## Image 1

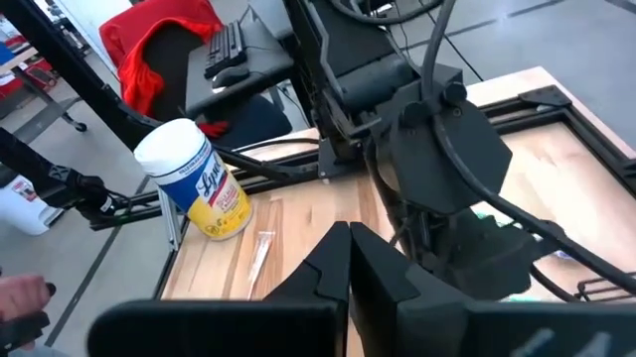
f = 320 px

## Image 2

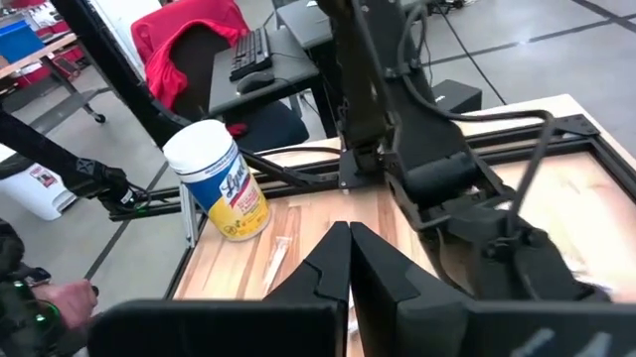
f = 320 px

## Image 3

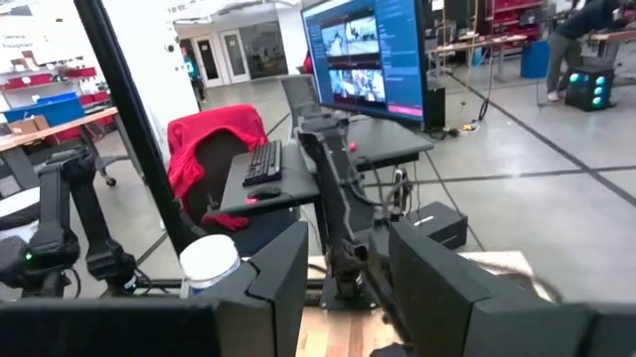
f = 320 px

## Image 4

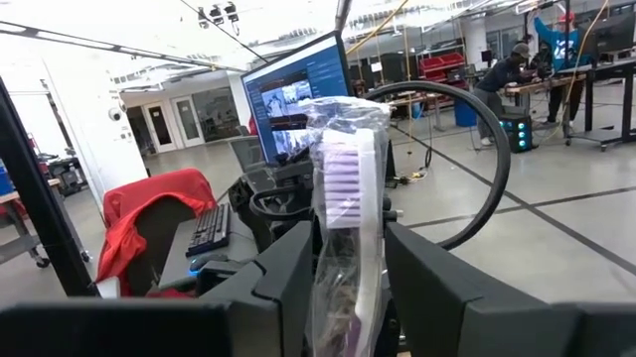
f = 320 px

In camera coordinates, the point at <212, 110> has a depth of 216.9 in.
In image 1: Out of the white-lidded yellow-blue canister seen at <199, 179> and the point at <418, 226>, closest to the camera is the point at <418, 226>.
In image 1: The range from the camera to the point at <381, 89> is 9.7 in.
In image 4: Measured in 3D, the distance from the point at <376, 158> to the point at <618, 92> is 242.4 in.
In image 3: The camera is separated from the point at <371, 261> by 16.8 in.
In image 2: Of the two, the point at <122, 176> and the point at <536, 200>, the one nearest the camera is the point at <536, 200>.
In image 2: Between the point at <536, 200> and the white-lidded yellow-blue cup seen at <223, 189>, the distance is 19.5 in.
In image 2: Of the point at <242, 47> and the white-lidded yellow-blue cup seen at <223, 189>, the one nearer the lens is the white-lidded yellow-blue cup seen at <223, 189>.
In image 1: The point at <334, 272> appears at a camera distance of 2.7 in.
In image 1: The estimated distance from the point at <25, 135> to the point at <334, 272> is 170.1 in.
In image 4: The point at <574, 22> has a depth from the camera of 157.4 in.
